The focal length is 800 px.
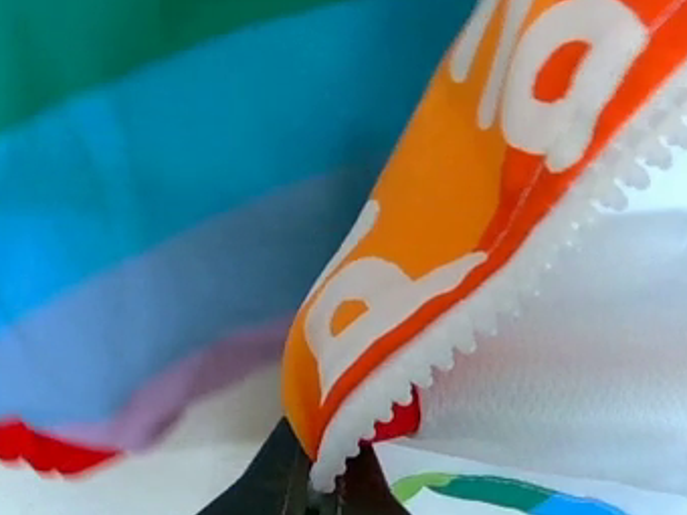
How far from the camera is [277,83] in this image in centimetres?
19.0

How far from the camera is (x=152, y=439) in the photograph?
226mm

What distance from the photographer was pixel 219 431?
9.19 inches

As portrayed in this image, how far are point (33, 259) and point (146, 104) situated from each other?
1.83 inches

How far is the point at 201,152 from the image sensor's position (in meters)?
0.193

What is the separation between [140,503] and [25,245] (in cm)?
9.2

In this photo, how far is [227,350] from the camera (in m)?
0.217

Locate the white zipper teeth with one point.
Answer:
[601,190]

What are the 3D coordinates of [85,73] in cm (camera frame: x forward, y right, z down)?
(18.0, -5.6, -4.0)

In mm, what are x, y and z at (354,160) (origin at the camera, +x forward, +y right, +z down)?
(202, 3, -24)

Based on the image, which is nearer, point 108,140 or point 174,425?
point 108,140

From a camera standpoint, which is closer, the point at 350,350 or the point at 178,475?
the point at 350,350

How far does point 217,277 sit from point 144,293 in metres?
0.019

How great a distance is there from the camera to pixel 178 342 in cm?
21.2

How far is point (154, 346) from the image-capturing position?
0.210 m

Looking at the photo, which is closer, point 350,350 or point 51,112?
point 350,350

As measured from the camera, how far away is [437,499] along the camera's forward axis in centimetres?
27.0

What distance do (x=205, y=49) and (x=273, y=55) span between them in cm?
1.5
